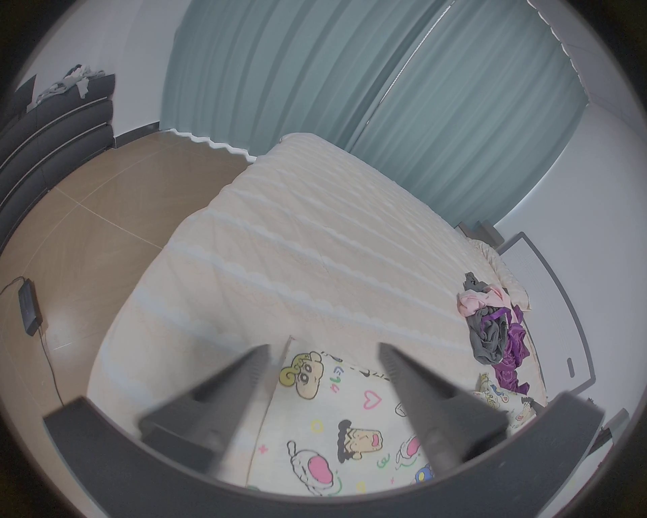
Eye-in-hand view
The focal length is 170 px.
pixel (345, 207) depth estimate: 41.1 centimetres.
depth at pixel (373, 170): 86.8 centimetres.
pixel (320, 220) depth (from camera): 33.0 centimetres.
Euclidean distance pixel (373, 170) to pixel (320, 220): 73.0 centimetres.
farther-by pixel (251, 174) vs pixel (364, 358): 15.1 centimetres.
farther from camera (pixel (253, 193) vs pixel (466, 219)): Pixel (466, 219).
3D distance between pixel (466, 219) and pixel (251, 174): 201.9 centimetres.
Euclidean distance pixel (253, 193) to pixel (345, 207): 21.3 centimetres.
